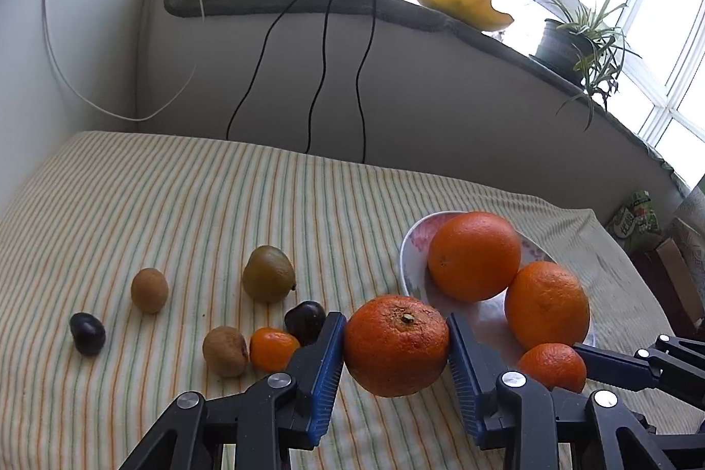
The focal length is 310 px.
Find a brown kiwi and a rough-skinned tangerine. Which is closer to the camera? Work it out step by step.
Brown kiwi: at (225, 350), depth ~ 13.1 cm
Rough-skinned tangerine: at (397, 351), depth ~ 9.4 cm
Compare the depths: 9.4 < 13.1
Answer: rough-skinned tangerine
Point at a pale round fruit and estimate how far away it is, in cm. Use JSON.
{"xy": [149, 289], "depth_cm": 13.6}
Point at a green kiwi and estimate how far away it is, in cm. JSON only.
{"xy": [268, 274], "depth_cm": 17.1}
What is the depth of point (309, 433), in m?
0.06
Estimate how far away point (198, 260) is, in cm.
18.3
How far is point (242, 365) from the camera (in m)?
0.13
